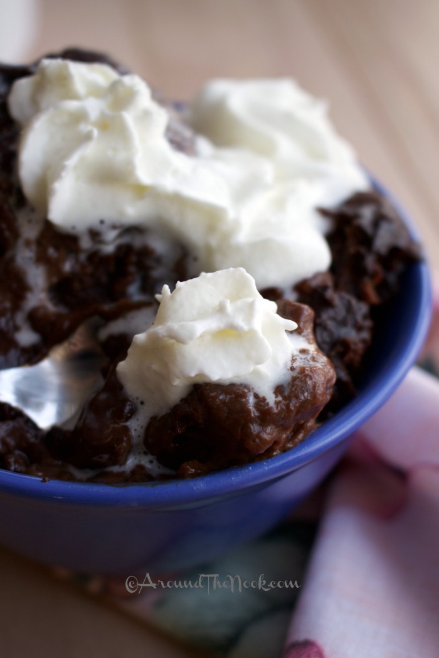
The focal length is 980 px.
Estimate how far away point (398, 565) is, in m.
0.204
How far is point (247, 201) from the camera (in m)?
0.199
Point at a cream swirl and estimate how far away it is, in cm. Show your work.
Location: (177, 188)
Endpoints: (11, 114), (367, 185)
Apparent size = √((367 − 11)² + (185 − 114)²) = 363 px
True size ≈ 7.2 cm
Distance from the camera = focal length × true size / apparent size = 980 × 7.2 / 363 = 19.4 cm
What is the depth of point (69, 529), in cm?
17.5
